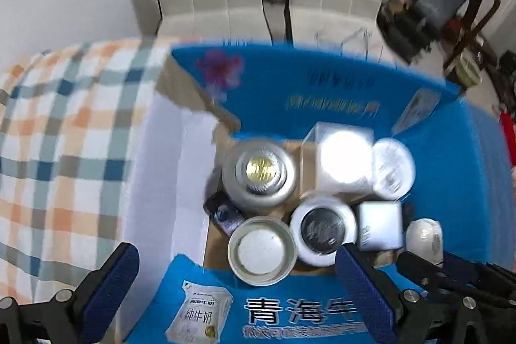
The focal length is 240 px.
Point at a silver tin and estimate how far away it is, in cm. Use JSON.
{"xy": [258, 172], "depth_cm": 20.8}
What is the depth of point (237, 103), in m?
0.24
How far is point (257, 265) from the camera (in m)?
0.21
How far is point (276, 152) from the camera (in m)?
0.21
